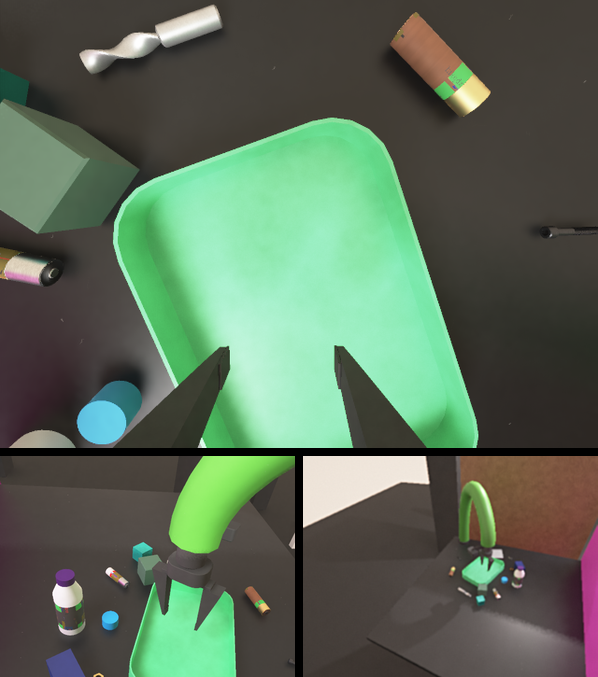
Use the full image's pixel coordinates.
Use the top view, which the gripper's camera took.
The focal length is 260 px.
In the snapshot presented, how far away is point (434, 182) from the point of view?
0.187m

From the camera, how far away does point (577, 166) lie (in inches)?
7.56

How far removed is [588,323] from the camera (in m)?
0.204

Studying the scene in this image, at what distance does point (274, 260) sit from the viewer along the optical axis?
182 mm

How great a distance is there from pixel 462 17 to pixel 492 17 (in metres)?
0.022

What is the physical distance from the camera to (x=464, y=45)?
18.0 centimetres

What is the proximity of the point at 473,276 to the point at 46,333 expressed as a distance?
0.314 metres

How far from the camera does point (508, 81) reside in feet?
0.603

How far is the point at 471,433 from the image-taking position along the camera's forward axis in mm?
173

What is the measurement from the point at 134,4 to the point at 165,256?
0.167 metres

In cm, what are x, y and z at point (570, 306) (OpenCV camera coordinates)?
(21.4, 6.5, 20.1)

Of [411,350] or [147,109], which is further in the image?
[411,350]

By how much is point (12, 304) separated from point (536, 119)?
39.6cm

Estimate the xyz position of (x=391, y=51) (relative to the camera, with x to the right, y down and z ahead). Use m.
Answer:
(0.065, -0.120, 0.177)

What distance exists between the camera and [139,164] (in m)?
0.175

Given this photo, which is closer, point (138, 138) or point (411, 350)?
point (138, 138)
